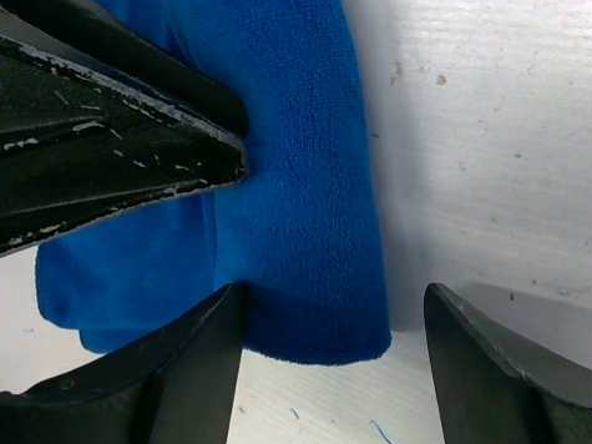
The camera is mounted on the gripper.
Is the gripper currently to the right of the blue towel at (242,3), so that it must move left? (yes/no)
yes
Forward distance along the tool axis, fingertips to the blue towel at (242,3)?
around 5.4 centimeters
